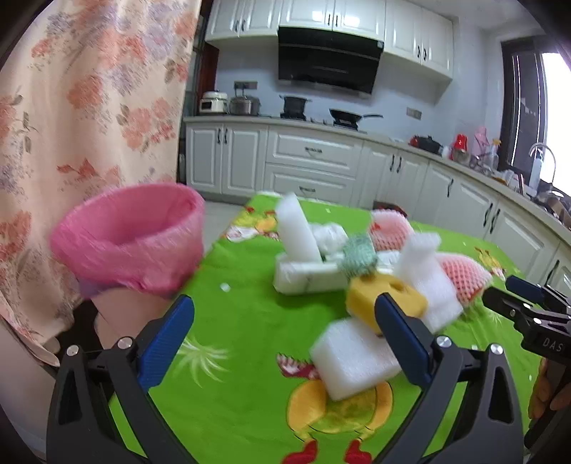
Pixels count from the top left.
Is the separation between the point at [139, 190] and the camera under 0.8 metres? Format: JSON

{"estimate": true}

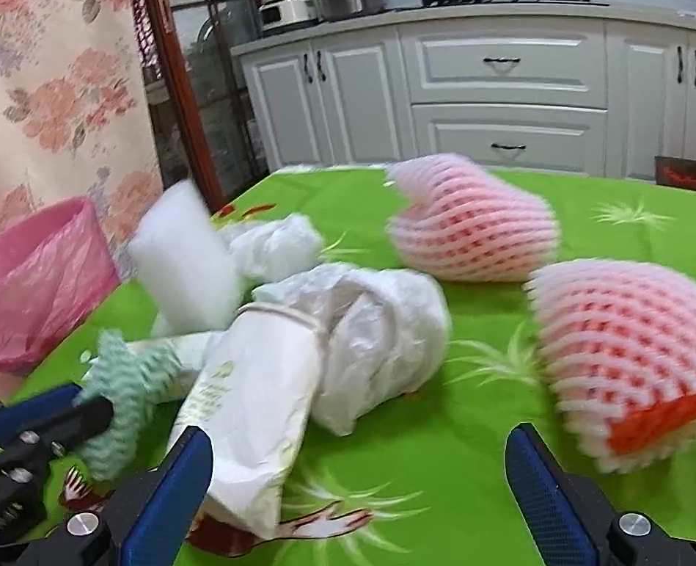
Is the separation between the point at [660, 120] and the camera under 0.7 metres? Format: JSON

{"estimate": false}

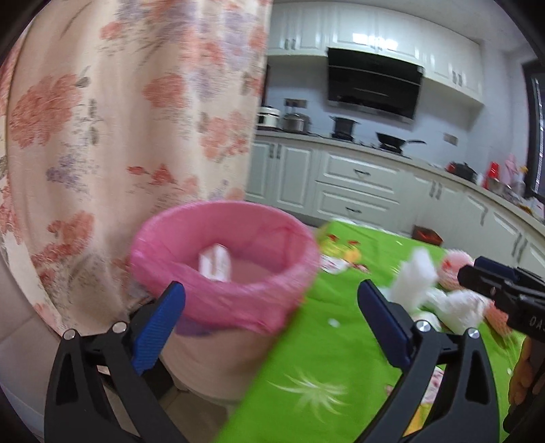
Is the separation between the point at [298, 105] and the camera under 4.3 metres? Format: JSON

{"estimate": true}

